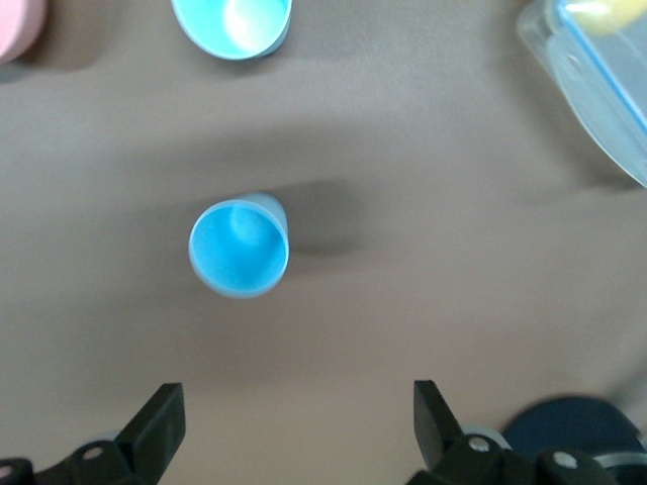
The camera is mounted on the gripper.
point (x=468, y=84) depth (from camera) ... 13.2 inches
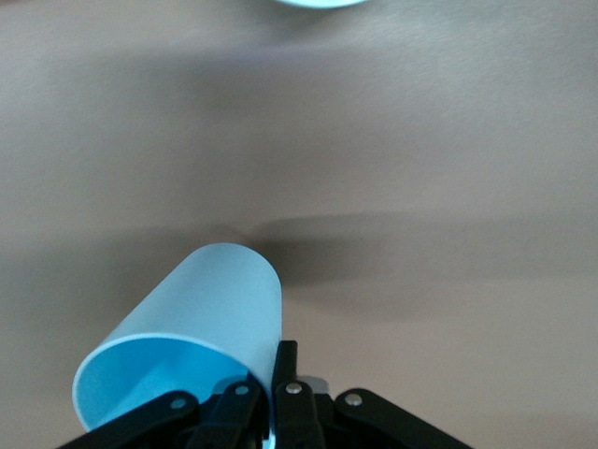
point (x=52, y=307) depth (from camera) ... 10.0 inches
